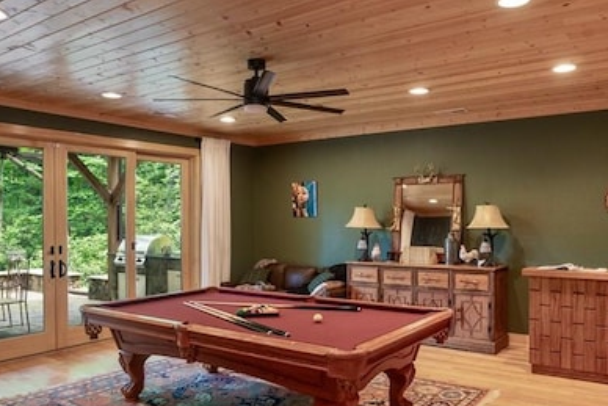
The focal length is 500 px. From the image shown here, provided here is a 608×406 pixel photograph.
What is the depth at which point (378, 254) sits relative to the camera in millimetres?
6079

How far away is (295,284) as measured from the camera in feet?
21.7

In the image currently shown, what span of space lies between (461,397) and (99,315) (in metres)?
2.79

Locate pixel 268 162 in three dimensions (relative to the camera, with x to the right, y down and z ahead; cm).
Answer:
(-50, -60, 768)

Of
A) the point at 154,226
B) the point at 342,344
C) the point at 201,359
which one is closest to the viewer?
the point at 342,344

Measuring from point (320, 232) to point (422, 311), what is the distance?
365 centimetres

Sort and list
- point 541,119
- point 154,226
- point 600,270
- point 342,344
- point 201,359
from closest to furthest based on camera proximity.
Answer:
1. point 342,344
2. point 201,359
3. point 600,270
4. point 541,119
5. point 154,226

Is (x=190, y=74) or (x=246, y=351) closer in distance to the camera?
(x=246, y=351)

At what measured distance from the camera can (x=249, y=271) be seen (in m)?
7.17

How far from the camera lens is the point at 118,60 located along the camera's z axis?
13.1 feet

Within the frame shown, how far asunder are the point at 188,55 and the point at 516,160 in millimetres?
3603

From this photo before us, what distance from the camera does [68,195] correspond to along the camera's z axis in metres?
5.83

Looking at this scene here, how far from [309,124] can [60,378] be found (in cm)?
386

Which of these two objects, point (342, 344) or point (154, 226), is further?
point (154, 226)

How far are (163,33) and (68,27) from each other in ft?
1.85

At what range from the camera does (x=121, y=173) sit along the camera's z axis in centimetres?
631

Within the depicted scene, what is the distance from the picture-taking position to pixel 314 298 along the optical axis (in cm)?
407

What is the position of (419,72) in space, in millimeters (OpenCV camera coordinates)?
(953, -1057, 4076)

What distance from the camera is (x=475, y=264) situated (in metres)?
5.41

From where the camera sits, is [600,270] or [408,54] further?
[600,270]

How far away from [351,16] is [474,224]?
303cm

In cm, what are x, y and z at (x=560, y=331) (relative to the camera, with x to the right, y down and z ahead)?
(234, 117, 428)

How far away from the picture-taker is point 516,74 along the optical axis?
4030 millimetres
